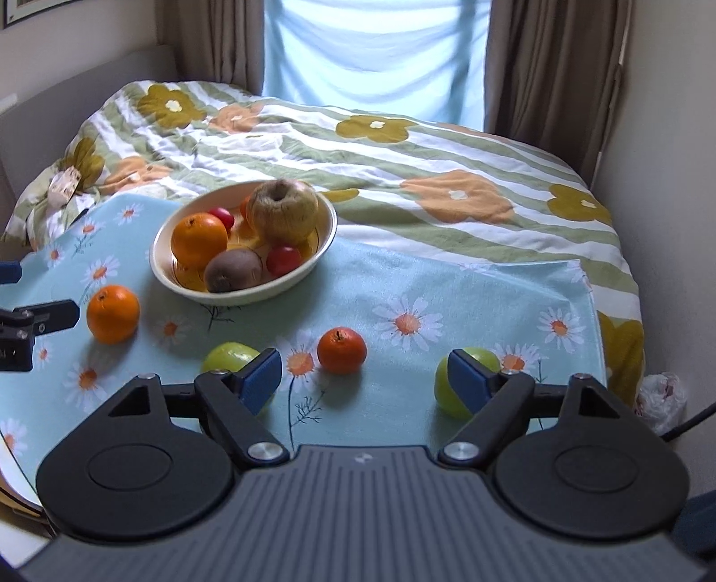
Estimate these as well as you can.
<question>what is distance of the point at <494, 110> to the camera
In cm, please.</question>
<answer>about 122.6 cm</answer>
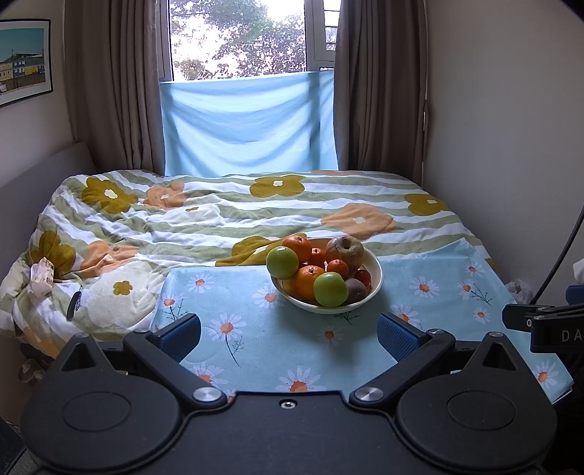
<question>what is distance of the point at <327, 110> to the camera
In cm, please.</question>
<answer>about 157.2 cm</answer>
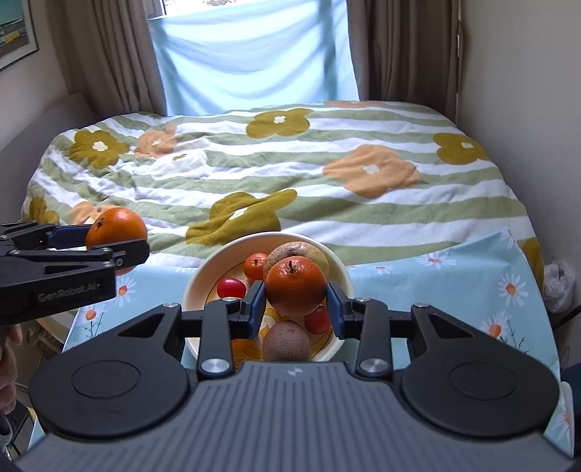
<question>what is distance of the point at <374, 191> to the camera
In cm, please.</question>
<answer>about 70.4 cm</answer>
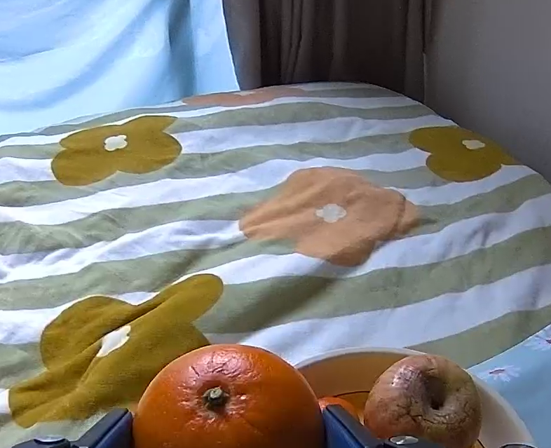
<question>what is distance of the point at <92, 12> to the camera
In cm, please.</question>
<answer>about 129.4 cm</answer>
